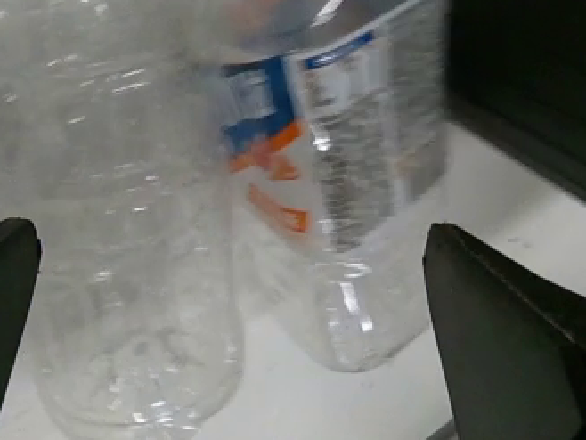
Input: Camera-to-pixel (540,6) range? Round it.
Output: 17 cm
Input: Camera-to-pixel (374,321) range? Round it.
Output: 24 cm
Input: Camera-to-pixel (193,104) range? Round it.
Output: 22 cm
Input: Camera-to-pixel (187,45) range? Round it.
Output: 21 cm
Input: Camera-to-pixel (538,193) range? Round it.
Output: 42 cm
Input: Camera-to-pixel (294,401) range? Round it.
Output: 36 cm
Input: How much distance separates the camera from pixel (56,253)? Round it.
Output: 22 cm
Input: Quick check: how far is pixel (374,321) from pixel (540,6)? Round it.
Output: 12 cm
